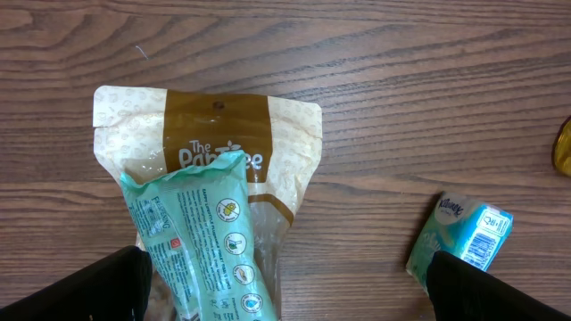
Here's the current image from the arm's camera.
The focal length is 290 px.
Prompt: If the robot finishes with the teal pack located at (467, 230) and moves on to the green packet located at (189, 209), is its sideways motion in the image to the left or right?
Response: left

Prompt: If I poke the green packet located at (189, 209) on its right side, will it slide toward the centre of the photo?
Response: no

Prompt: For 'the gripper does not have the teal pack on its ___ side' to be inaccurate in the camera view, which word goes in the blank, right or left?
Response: right

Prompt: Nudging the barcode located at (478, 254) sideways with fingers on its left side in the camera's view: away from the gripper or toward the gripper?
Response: away from the gripper

